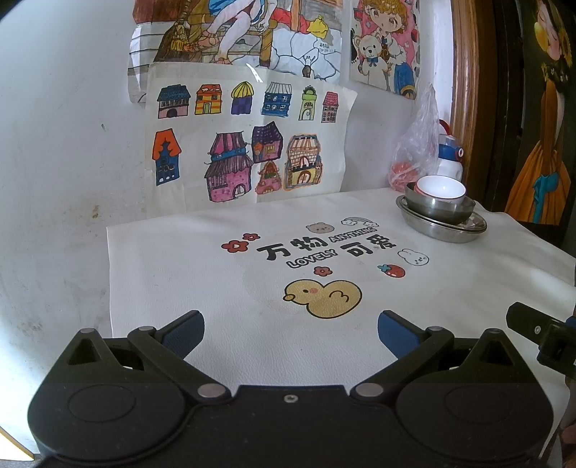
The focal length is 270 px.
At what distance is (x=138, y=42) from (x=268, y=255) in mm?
344

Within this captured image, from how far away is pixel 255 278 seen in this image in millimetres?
259

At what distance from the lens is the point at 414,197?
378 mm

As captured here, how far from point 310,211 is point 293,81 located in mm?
228

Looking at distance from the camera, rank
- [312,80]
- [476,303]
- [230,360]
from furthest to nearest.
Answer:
[312,80] → [476,303] → [230,360]

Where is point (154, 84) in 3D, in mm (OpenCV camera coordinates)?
(-187, -227, 287)

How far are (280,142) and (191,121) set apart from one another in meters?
0.158

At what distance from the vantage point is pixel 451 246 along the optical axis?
1.144 ft

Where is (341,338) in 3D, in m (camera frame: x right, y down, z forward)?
(0.039, 0.068, 0.194)

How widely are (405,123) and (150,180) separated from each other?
0.591 metres

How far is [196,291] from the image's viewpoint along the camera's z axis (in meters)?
0.234

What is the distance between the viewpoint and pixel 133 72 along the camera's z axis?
261mm

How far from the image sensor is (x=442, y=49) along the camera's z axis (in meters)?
0.511

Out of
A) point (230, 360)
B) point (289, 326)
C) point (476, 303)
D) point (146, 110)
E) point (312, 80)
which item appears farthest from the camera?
point (312, 80)

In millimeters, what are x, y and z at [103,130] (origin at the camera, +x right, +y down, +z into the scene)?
(-254, -161, 276)

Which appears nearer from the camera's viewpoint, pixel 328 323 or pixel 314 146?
pixel 328 323

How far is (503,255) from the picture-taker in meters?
0.329

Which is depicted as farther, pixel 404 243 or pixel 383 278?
pixel 404 243

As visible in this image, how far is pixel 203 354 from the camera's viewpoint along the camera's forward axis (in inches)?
6.73

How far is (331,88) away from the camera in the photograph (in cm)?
43.7

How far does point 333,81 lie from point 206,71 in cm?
24.1

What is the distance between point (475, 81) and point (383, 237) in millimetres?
565

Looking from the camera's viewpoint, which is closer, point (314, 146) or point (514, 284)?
point (514, 284)
